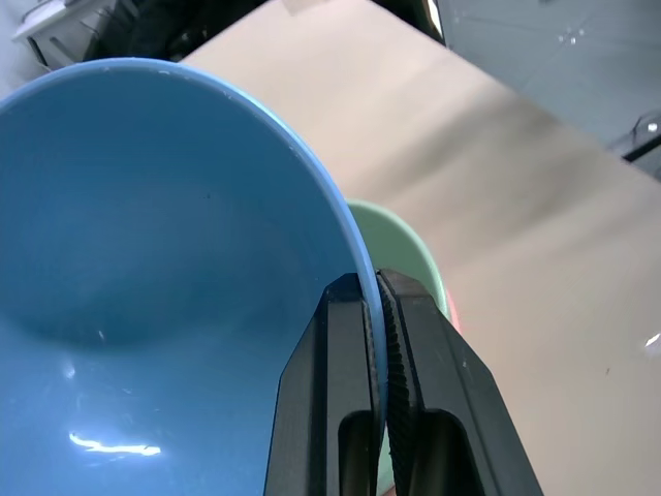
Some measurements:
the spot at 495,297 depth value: 220 millimetres
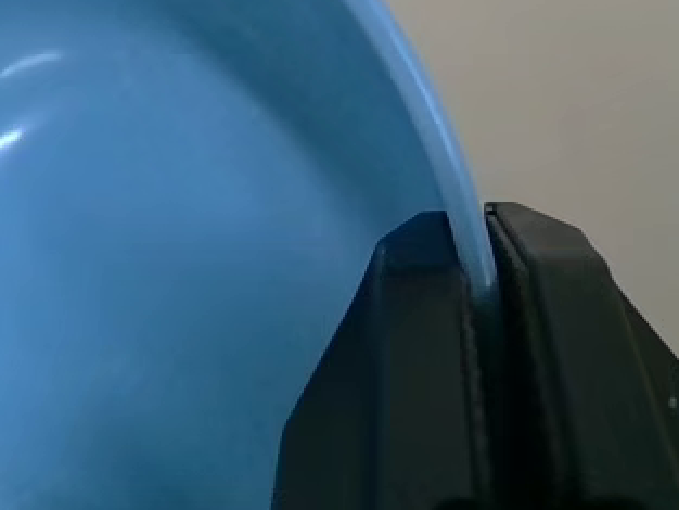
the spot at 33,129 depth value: 135 millimetres
